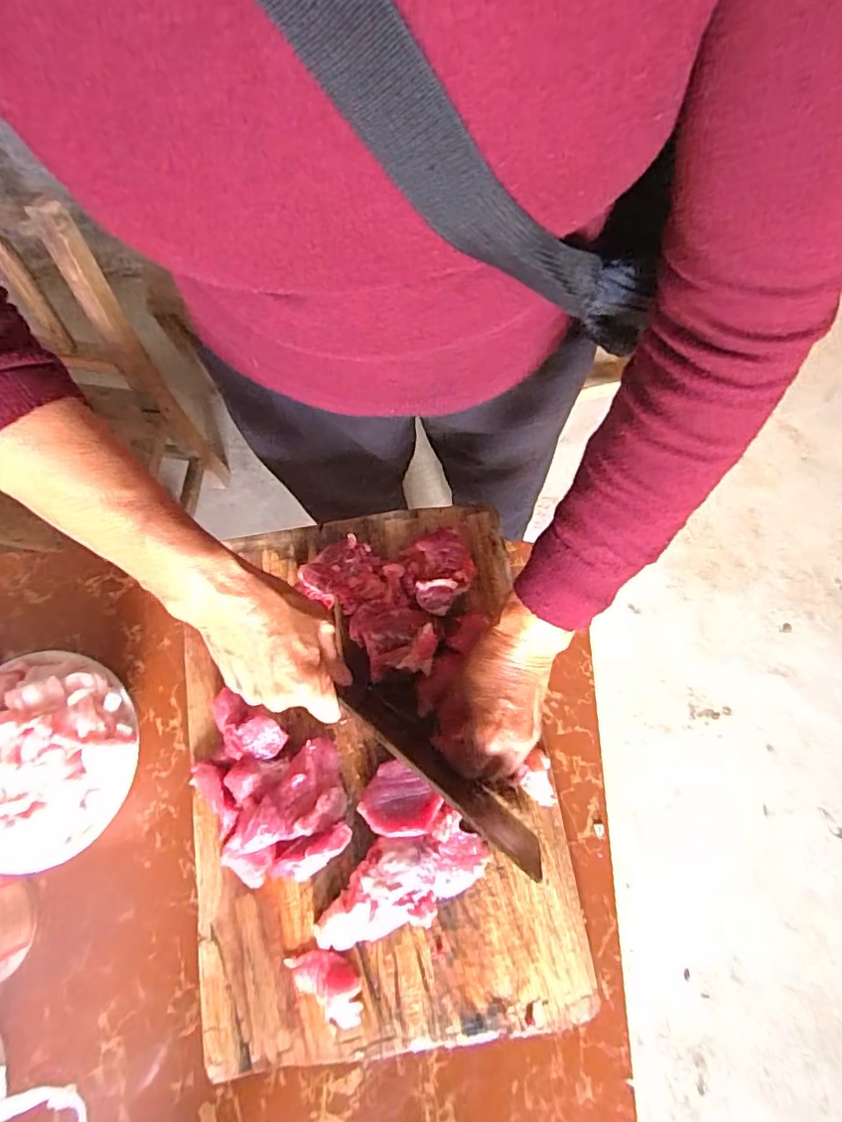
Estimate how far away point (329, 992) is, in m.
0.39
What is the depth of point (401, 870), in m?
0.39
